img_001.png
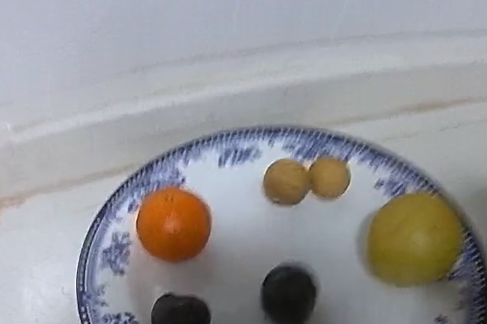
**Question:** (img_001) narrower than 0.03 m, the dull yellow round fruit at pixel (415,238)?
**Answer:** No

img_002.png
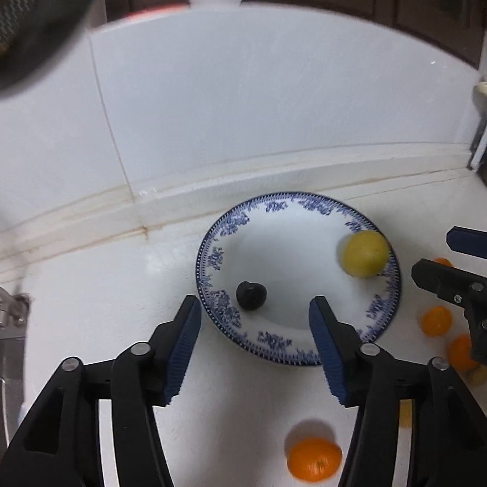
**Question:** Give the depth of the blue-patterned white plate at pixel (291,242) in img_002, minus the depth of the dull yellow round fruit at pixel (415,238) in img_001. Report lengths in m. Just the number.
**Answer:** 0.059

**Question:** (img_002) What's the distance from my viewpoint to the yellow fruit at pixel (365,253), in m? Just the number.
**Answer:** 0.224

